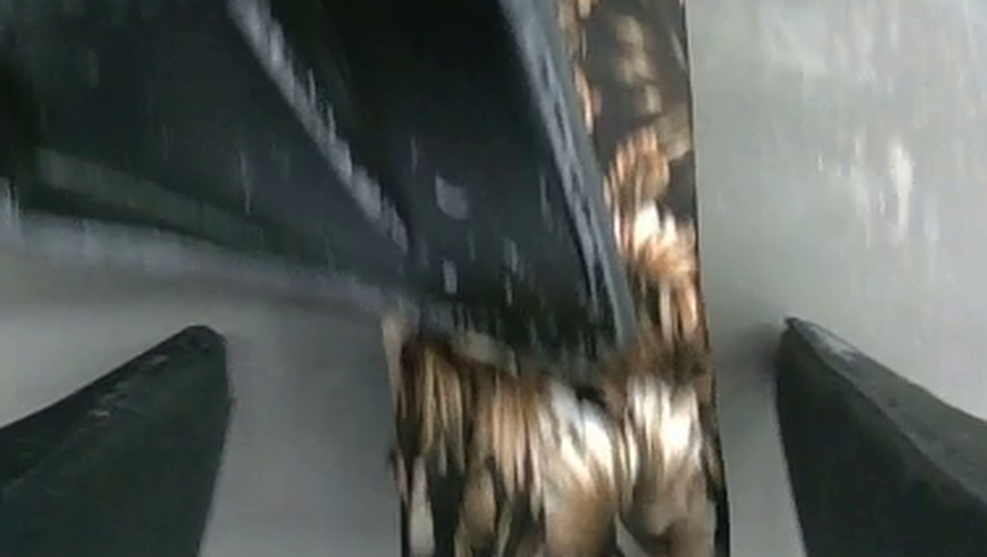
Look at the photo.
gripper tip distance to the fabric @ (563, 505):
2.8 cm
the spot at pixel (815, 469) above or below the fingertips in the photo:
below
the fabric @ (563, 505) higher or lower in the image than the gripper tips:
lower
